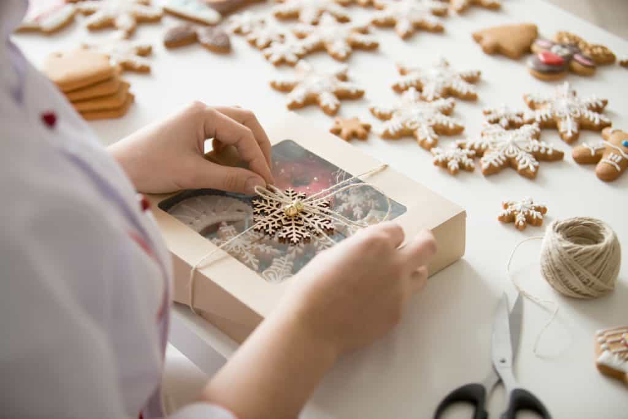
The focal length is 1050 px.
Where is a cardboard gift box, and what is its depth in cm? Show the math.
Position in the image: (246, 278)
Edge pixels: (174, 265), (420, 185)
Size in pixels = √((420 − 174)² + (265 − 185)²) = 259 px
Actual size ≈ 21.8 cm
Distance = focal length × actual size / size in pixels = 1050 × 21.8 / 259 = 88.4 cm
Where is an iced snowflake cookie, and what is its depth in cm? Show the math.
Position in the image: (511, 149)
Edge pixels: (459, 146), (563, 153)
Size in pixels = √((563 − 459)² + (153 − 146)²) = 104 px
Actual size ≈ 10.1 cm
Distance = focal length × actual size / size in pixels = 1050 × 10.1 / 104 = 102.0 cm
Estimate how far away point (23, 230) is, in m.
0.63
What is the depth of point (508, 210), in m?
0.95
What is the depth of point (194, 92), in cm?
112.3
